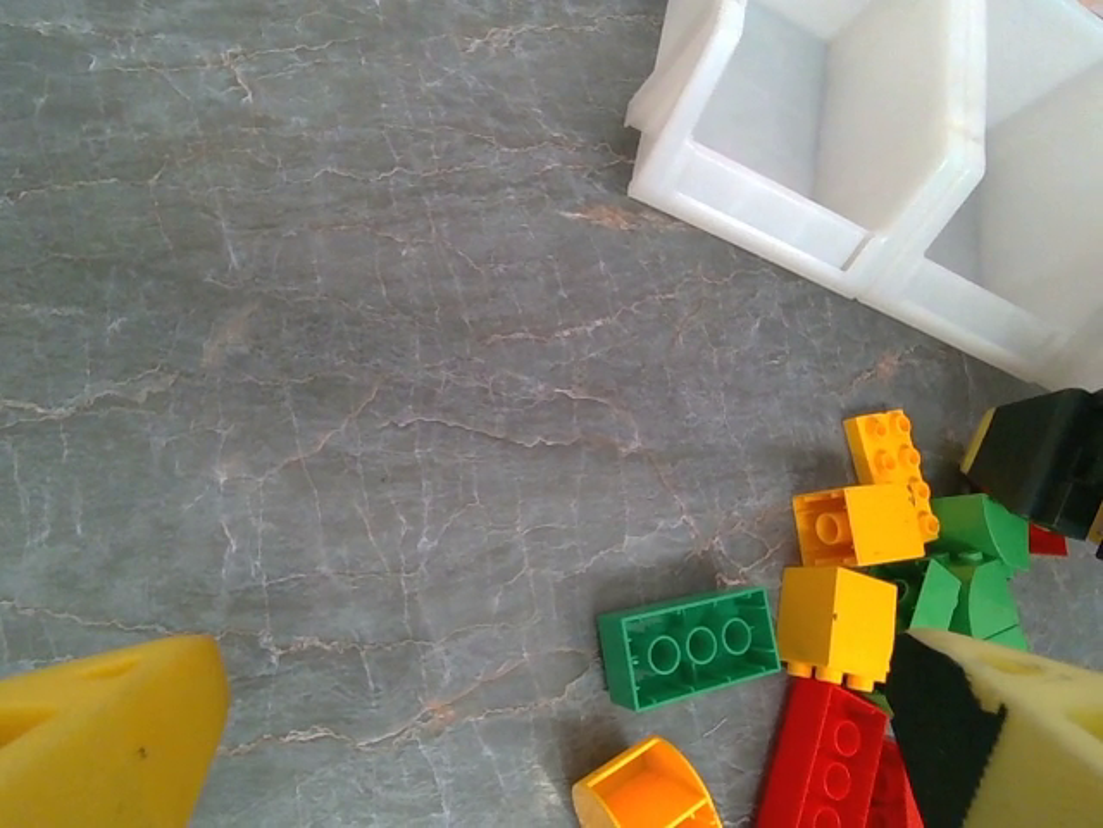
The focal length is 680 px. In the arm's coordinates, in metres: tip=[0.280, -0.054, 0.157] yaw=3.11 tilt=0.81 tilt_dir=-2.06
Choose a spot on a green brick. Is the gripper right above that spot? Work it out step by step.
Green brick: at (679, 647)
Going straight down, the gripper lands at: (368, 624)
Error right in the image ~ 0.107 m
Error up in the image ~ -0.010 m
Image right, in the arm's axes = (cos(yaw), sin(yaw)) = (cos(3.11), sin(3.11)) = (-1.000, 0.032)
Image up, in the arm's axes = (-sin(yaw), cos(yaw)) = (-0.032, -1.000)
Move = error right * image right + error up * image up = 0.107 * (-1.000, 0.032) + (-0.010) * (-0.032, -1.000) = (-0.107, 0.013) m
Goal = tip + move = (0.280, -0.054) + (-0.107, 0.013) = (0.173, -0.041) m
Distance to move = sqrt((-0.107)**2 + 0.013**2) = 0.108 m
Lined up (within 0.02 m)? 0.108 >= 0.02, so no
